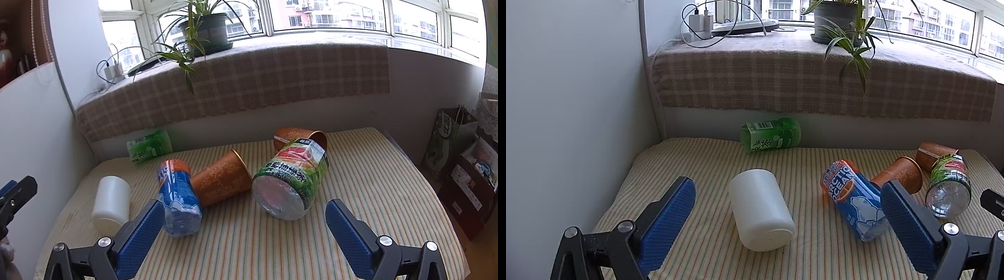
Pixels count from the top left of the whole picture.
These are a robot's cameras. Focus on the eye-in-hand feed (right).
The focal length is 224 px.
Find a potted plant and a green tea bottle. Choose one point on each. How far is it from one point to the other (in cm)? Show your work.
Potted plant: at (839, 14), depth ≈ 50.8 cm
Green tea bottle: at (770, 134), depth ≈ 43.9 cm
Difference in the image plane ≈ 33.6 cm
Depth difference = 50.8 − 43.9 = 6.9 cm
Distance = √(difference in the image plane² + depth difference²) = √(33.6² + 6.9²) = 34.3 cm
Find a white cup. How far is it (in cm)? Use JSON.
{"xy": [762, 210], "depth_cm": 24.7}
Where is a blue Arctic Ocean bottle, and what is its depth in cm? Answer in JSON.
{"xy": [854, 199], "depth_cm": 27.7}
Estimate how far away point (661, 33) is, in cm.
47.8
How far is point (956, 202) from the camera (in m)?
0.261
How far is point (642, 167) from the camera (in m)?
0.383
